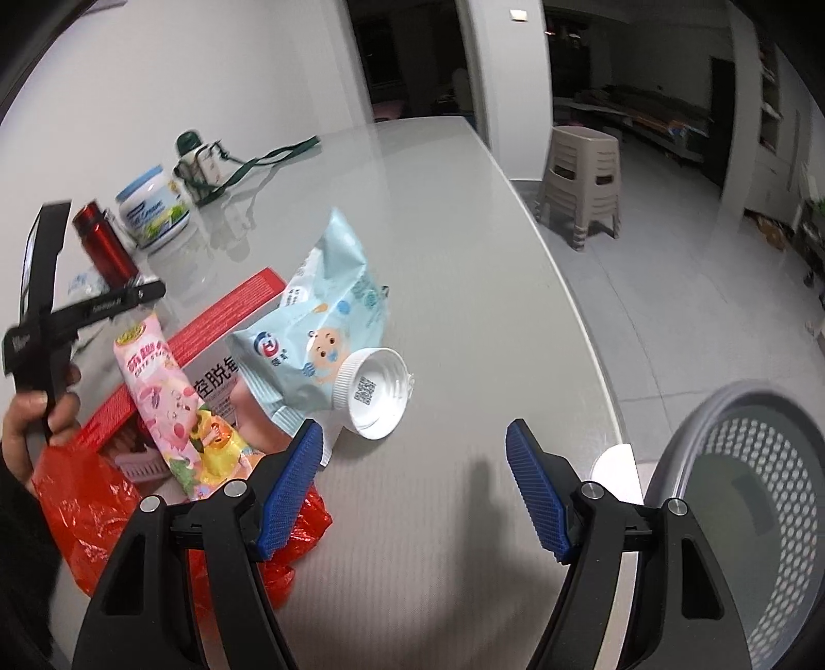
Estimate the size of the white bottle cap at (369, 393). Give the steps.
Real size ≈ 3.8 cm
Edge pixels: (356, 432), (386, 348)
Apparent size = √((386 − 356)² + (432 − 348)²) = 89 px
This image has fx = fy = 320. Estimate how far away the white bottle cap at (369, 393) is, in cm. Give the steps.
Distance from the camera = focal length × real size ÷ apparent size = 320 × 3.8 ÷ 89 = 13.7 cm
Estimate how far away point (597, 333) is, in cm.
105.8
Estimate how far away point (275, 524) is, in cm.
6.6
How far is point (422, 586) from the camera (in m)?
0.100
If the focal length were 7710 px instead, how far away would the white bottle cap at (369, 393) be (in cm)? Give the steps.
Distance from the camera = focal length × real size ÷ apparent size = 7710 × 3.8 ÷ 89 = 329.2 cm
